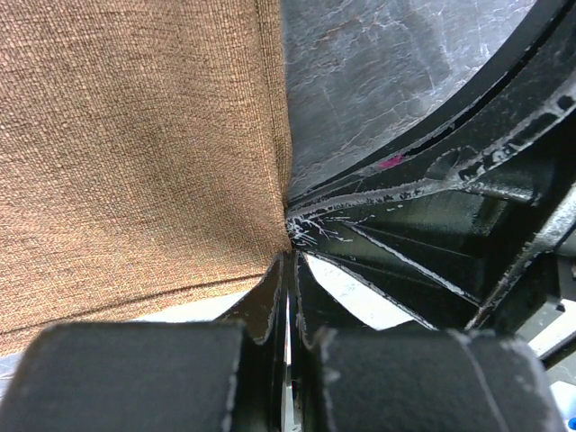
Query: i need the depth for the napkin near (135,162)
[A] 45 centimetres [B] 29 centimetres [C] 18 centimetres [D] 11 centimetres
Result: [D] 11 centimetres
Query: Give me the range from the camera to pixel (207,146).
[A] 18 centimetres [B] 12 centimetres
Result: [B] 12 centimetres
Query: Which of these two is further from the camera: pixel (83,152), pixel (318,360)?
[A] pixel (318,360) [B] pixel (83,152)
Result: [B] pixel (83,152)
Query: Pixel (514,277) closer than pixel (104,180)?
[A] No [B] Yes
Result: [B] Yes
Query: Would you say pixel (183,54) sits under 20 centimetres away from the camera?
[A] No [B] Yes
Result: [B] Yes
